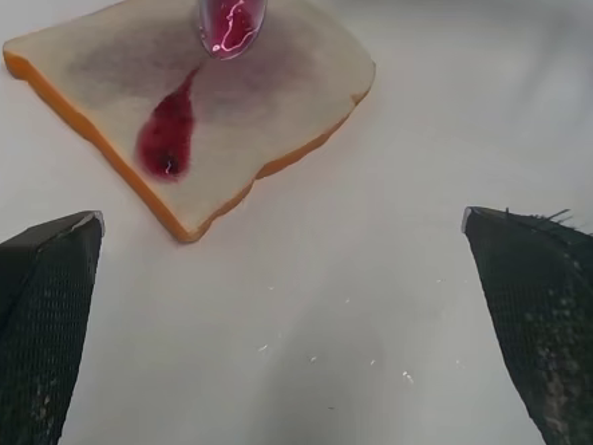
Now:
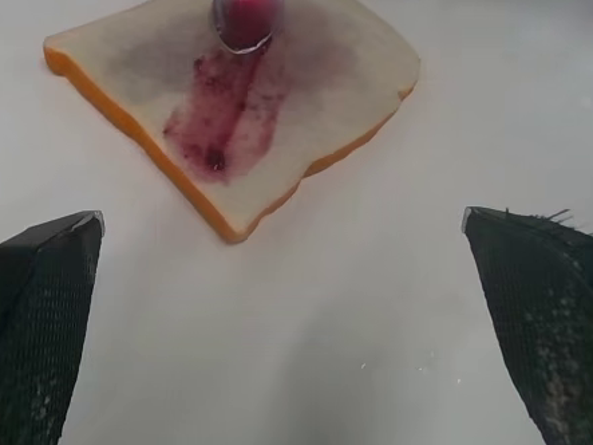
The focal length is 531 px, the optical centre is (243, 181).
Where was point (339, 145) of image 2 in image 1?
[292, 147]
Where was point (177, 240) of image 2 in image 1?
[131, 240]
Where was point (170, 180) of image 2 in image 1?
[126, 181]
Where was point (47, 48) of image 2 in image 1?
[6, 53]
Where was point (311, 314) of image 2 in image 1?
[259, 310]
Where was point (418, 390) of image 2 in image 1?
[360, 382]
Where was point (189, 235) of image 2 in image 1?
[143, 235]
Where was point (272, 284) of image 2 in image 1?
[223, 282]
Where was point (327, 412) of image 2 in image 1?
[271, 404]
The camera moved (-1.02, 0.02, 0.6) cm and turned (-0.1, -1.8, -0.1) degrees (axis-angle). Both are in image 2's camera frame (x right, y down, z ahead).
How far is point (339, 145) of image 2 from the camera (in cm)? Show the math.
Same point in image 1: (292, 147)
Lens distortion: small
Without the rotation = (292, 147) rotated by (0.1, 1.8, 0.1) degrees = (309, 146)
Parallax in x = 309 - 339 = -30 px
Pixels from centre = 309 - 243 = 66 px
Depth = (focal length * move right - pixels from centre * move ahead) / parallax = (531 * (-1.02) - 66 * 0.6) / (-30) = (-541.62 - 39.6) / (-30) = -581.22 / (-30) = 19.4 cm
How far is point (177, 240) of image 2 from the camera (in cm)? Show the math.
Same point in image 1: (131, 240)
Lens distortion: small
Without the rotation = (131, 240) rotated by (0.1, 1.8, 0.1) degrees = (148, 239)
Parallax in x = 148 - 177 = -29 px
Pixels from centre = 148 - 243 = -95 px
Depth = (focal length * move right - pixels from centre * move ahead) / parallax = (531 * (-1.02) - (-95) * 0.6) / (-29) = (-541.62 - (-57)) / (-29) = -484.62 / (-29) = 16.7 cm
